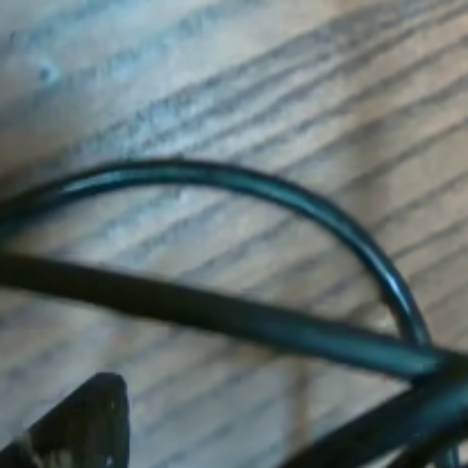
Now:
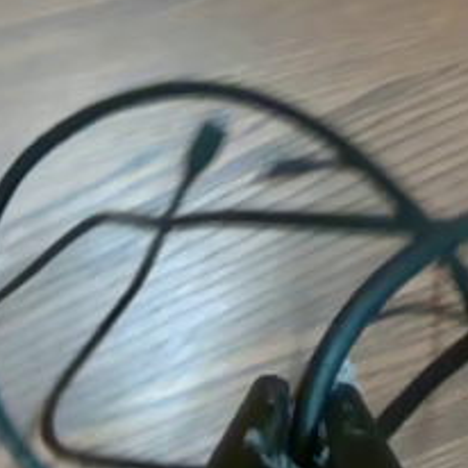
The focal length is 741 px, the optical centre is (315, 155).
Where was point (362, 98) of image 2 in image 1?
out of view
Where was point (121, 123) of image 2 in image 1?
out of view
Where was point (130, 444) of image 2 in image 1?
out of view
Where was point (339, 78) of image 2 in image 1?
out of view
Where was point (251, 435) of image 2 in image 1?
on the gripper
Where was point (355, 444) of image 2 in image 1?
on the gripper
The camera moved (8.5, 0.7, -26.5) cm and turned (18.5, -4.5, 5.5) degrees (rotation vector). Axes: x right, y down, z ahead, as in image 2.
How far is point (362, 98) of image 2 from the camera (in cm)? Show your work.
Match in image 1: out of view, so can't triangulate
Depth ≈ 46.4 cm
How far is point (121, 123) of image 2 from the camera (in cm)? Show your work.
Match in image 1: out of view, so can't triangulate
Depth ≈ 41.3 cm
